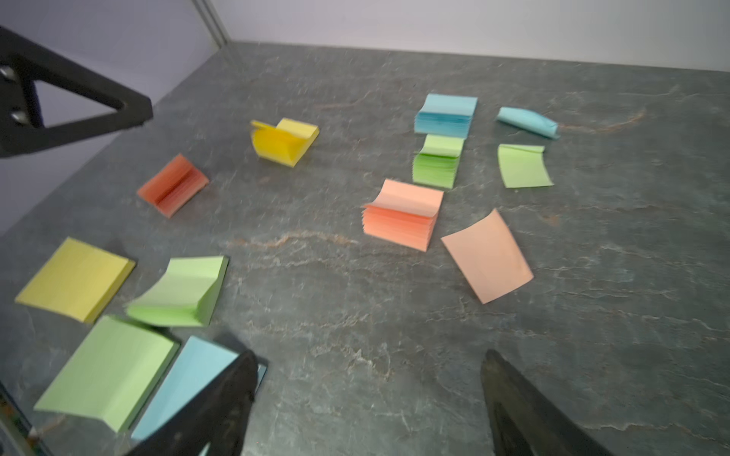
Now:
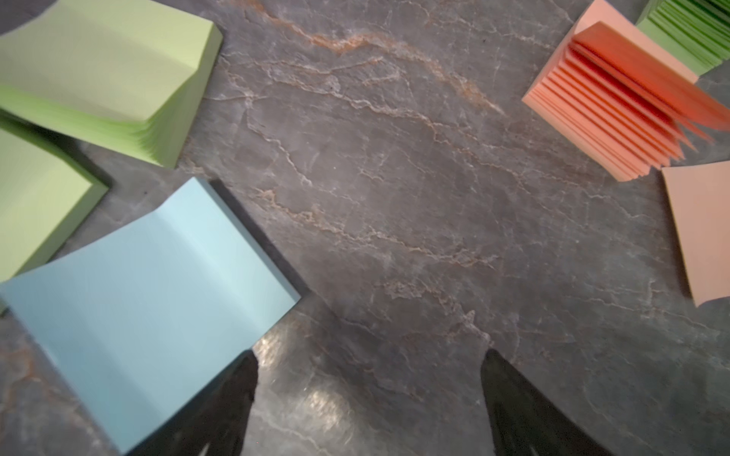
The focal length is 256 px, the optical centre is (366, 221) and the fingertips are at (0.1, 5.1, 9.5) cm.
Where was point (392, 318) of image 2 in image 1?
[316, 368]
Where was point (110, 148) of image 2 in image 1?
[181, 324]
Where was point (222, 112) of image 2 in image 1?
[229, 291]
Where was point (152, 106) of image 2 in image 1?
[199, 297]
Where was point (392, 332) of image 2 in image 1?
[317, 376]
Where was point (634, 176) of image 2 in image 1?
[425, 246]
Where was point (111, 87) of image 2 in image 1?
[183, 296]
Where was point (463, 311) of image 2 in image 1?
[354, 351]
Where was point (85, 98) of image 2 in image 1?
[174, 305]
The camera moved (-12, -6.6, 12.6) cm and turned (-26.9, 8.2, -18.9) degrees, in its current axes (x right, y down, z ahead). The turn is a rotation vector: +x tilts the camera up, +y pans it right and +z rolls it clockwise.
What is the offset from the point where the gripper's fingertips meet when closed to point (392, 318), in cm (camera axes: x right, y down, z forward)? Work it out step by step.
Same point in image 1: (316, 368)
Lens distortion: small
Corrected for the turn = (316, 368) rotated by (26.9, -8.2, 18.9) degrees = (262, 212)
Shift in x = 262 - 392 = -130 px
Pixels from centre = 262 - 366 = -104 px
Depth = (focal length * move right - pixels from centre * move ahead) / shift = (256 * (-12) - (-104) * 12.6) / (-130) = (-3072 - (-1310.4)) / (-130) = -1761.6 / (-130) = 13.6 cm
Right of the camera ~ 1.4 cm
Down from the camera ~ 4.8 cm
From the fingertips = (right, down, depth) - fingertips = (1.4, 4.8, 13.6) - (0.1, 5.1, 9.5) = (1.3, -0.3, 4.1) cm
Between the fingers? no
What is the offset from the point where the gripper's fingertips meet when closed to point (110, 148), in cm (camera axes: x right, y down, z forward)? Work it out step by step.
Same point in image 1: (181, 324)
Lens distortion: small, but non-square pixels can throw off triangulation
Depth by eye ~ 12.4 cm
Right of the camera ~ -12.5 cm
Down from the camera ~ -3.3 cm
From the fingertips = (right, down, depth) - fingertips = (-12.5, -3.3, 12.4) - (0.1, 5.1, 9.5) = (-12.6, -8.4, 2.9) cm
Between the fingers? no
